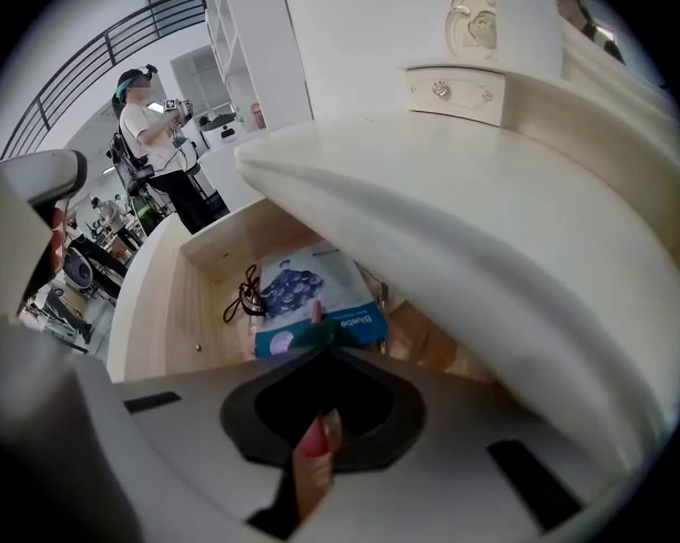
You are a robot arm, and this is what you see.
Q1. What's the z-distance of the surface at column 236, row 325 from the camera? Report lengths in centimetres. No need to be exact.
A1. The camera sees the surface at column 236, row 325 at a depth of 16 cm.

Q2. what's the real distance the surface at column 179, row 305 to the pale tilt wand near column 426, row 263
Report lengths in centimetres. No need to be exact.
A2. I can't spot any pale tilt wand.

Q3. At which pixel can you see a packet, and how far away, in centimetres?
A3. column 308, row 288, 17 cm

